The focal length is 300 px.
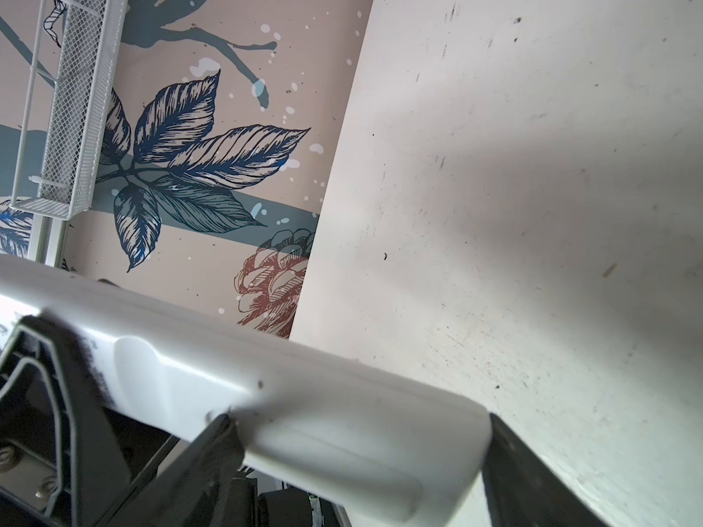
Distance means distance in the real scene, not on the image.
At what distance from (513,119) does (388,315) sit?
0.190m

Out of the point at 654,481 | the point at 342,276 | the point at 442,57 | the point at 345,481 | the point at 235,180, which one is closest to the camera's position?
the point at 345,481

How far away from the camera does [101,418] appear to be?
11.4 centimetres

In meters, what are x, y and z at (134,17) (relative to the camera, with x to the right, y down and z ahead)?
(-0.308, -0.328, 0.424)

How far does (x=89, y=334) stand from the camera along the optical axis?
0.098 m

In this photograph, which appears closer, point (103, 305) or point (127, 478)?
point (103, 305)

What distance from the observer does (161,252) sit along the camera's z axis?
505 millimetres

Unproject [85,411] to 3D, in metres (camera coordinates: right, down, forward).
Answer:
(-0.094, 0.049, 0.108)

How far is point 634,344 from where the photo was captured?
0.133 m

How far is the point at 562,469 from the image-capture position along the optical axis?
5.91 inches

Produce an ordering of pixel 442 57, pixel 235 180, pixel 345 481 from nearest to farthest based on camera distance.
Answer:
pixel 345 481, pixel 442 57, pixel 235 180

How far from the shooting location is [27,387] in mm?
116

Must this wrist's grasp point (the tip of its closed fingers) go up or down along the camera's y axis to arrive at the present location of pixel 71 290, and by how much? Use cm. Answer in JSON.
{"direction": "up", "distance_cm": 4.1}

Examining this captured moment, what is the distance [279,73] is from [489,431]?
0.581 m

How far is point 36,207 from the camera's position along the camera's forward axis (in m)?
0.355

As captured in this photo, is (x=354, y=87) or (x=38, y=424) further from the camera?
(x=354, y=87)

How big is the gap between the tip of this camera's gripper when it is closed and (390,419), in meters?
0.022

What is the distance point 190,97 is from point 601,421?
0.593m

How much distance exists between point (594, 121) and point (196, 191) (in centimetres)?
52.7

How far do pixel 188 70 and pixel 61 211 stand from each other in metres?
0.260

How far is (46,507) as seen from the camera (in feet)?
0.378

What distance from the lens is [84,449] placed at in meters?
0.110

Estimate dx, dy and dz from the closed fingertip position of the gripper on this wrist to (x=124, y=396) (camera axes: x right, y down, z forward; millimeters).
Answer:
(-82, -5, 13)

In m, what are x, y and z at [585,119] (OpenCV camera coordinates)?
(0.136, -0.079, 0.167)

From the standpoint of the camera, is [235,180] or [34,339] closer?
[34,339]

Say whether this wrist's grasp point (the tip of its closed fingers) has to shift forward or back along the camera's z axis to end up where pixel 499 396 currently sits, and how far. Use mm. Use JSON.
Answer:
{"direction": "forward", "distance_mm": 90}

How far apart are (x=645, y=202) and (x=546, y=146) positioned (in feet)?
0.216
